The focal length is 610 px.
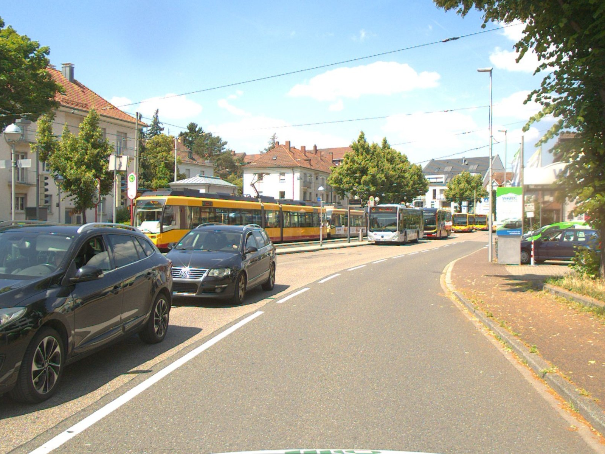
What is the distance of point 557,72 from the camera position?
1390 cm

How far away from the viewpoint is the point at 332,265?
22986 mm

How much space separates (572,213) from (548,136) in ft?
6.31

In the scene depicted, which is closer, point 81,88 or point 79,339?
point 79,339

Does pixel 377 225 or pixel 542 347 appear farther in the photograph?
pixel 377 225

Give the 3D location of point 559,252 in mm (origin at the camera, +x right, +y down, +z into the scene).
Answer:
(10401, 975, 24768)

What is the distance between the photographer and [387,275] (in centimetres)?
1924

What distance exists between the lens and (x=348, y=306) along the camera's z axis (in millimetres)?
11751

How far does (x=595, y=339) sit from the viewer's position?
316 inches

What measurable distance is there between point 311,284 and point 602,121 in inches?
303

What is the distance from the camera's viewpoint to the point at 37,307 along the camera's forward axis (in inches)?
202

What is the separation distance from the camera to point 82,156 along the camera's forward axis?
34.0 meters

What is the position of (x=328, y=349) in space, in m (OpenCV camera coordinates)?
(0.31, 1.45, 7.59)

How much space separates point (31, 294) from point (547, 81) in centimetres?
1246

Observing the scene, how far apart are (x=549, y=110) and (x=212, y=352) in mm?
9669

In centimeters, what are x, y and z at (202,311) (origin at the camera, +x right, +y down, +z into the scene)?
(-174, 141, 1067)

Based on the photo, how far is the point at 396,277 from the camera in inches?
733

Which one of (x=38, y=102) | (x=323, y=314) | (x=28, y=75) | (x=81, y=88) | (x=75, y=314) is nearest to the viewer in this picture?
(x=75, y=314)

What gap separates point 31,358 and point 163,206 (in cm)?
2835

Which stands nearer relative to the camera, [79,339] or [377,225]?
[79,339]

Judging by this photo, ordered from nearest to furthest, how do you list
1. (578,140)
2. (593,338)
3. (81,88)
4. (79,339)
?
1. (79,339)
2. (593,338)
3. (578,140)
4. (81,88)

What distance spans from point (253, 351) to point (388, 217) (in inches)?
1601

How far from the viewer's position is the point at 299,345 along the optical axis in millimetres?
7774
